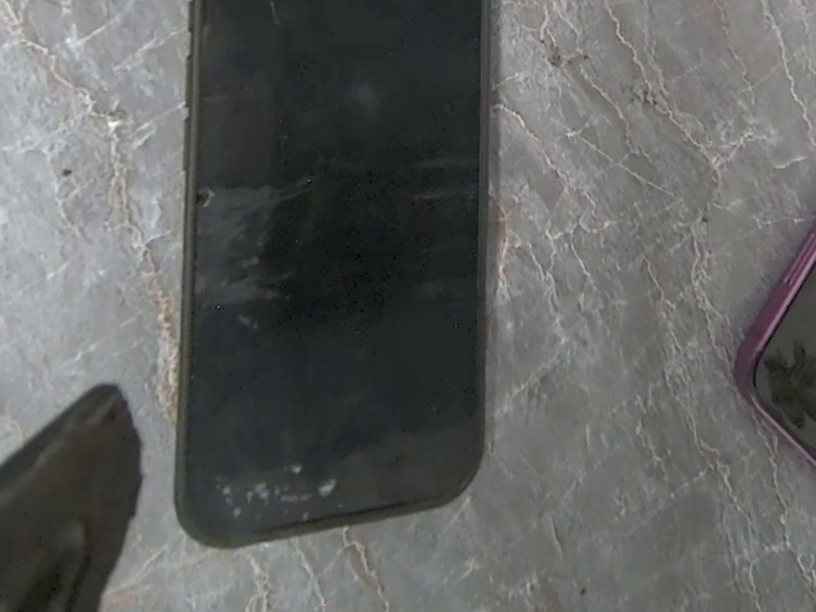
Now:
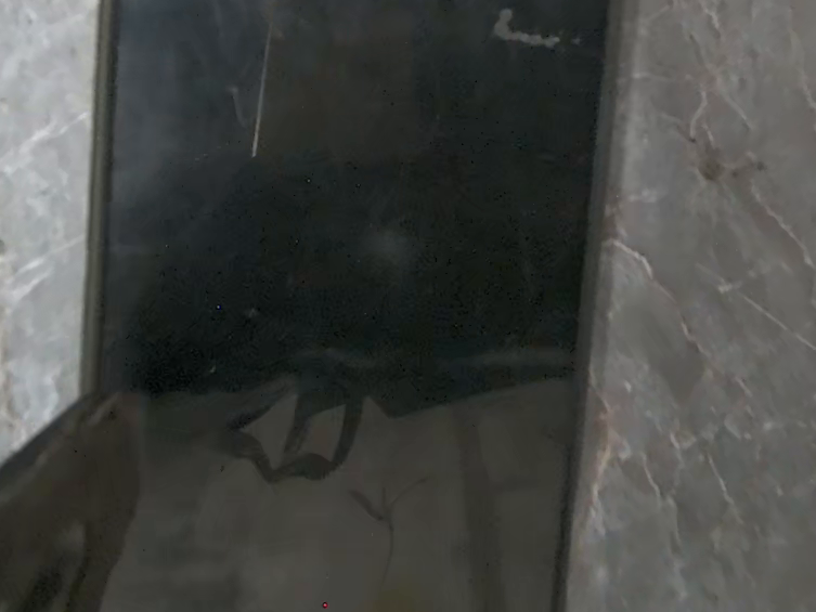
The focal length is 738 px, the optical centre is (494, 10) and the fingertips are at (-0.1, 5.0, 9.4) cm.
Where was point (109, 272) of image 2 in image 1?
[203, 114]
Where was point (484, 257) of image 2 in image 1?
[421, 100]
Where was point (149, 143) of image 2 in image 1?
[223, 35]
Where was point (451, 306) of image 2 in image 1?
[403, 129]
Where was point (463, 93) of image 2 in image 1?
[402, 4]
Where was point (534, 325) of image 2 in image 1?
[455, 142]
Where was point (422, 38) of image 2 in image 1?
out of view
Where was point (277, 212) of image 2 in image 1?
[298, 77]
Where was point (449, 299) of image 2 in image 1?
[402, 125]
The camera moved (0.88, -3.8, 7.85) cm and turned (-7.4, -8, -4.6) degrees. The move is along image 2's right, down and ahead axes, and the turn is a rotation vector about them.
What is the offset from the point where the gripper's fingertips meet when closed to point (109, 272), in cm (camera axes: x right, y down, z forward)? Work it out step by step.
Match in image 1: (203, 114)
Lens distortion: small
With the camera's turn undone = (203, 114) rotated by (7.4, 8, 4.6) degrees = (315, -3)
Shift in y = -3 - 272 = -275 px
Pixels from centre = -3 - 10 = -13 px
Depth = (focal length · move down - pixels from centre · move ahead) / shift = (738 · (-3.8) - (-13) · 7.85) / (-275) = (-2804.4 - (-102.05)) / (-275) = -2702.35 / (-275) = 9.8 cm
Right of the camera ≈ -5.2 cm
Down from the camera ≈ 3.3 cm
From the fingertips = (right, down, depth) - fingertips = (-5.2, 3.3, 9.8) - (-0.1, 5.0, 9.4) = (-5.1, -1.7, 0.4) cm
Is that point where the fingertips would close? no
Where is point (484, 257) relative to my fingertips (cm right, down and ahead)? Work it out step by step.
Match in image 1: (421, 100)
Lens distortion: small
With the camera's turn undone = (421, 100) rotated by (7.4, 8, 4.6) degrees = (521, 2)
Shift in y = 2 - 257 = -255 px
Pixels from centre = 2 - 10 = -8 px
Depth = (focal length · move down - pixels from centre · move ahead) / shift = (738 · (-3.8) - (-8) · 7.85) / (-255) = (-2804.4 - (-62.8)) / (-255) = -2741.6 / (-255) = 10.8 cm
Right of the camera ≈ -0.1 cm
Down from the camera ≈ 3.4 cm
From the fingertips = (right, down, depth) - fingertips = (-0.1, 3.4, 10.8) - (-0.1, 5.0, 9.4) = (0.0, -1.6, 1.4) cm
Is that point where the fingertips would close? no
